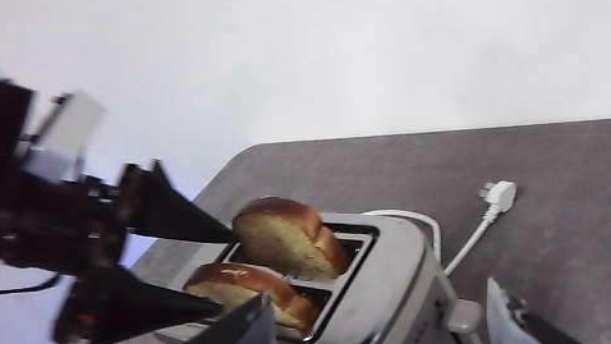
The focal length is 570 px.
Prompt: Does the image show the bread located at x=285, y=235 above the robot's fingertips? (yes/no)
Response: Yes.

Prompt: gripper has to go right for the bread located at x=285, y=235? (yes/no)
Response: No.

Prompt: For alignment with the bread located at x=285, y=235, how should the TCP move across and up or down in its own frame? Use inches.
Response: 3.2 inches left, 5.2 inches down.

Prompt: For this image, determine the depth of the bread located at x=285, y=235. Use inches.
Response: 18.9 inches.

